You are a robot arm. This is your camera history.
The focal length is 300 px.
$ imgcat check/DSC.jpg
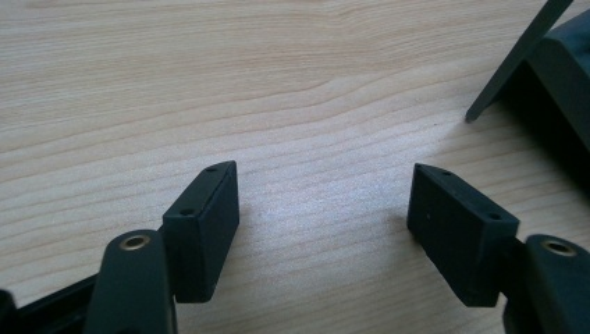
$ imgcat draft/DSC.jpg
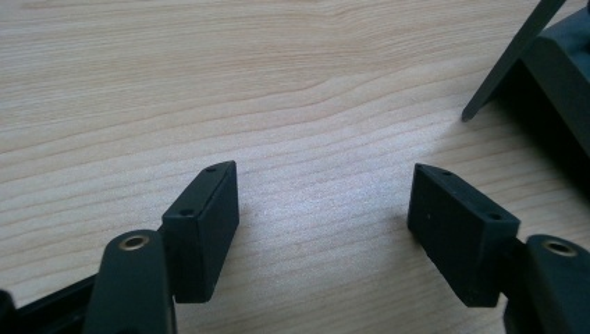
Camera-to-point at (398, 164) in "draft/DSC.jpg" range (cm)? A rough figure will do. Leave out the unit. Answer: 12
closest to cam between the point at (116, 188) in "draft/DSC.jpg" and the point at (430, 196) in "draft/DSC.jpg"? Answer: point at (430, 196) in "draft/DSC.jpg"
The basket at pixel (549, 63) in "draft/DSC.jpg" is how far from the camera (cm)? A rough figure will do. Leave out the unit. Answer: 10
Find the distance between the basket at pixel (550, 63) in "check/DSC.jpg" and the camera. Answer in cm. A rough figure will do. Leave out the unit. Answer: 10
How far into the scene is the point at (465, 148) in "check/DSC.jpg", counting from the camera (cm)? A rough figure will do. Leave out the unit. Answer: 12
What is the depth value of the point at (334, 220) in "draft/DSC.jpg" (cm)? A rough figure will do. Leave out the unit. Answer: 11
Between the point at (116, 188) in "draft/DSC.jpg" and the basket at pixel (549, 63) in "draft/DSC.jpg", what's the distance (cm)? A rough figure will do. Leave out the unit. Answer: 16
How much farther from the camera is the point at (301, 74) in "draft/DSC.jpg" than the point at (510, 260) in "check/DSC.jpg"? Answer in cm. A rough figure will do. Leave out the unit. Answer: 8
